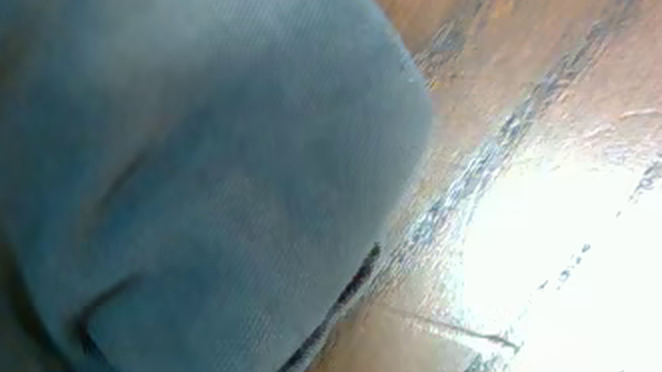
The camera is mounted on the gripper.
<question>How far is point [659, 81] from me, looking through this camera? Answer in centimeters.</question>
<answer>8.5</answer>
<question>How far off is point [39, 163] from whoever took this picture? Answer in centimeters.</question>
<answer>7.9</answer>
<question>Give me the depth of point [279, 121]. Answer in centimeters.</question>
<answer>8.1</answer>
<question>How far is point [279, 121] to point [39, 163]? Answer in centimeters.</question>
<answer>3.1</answer>
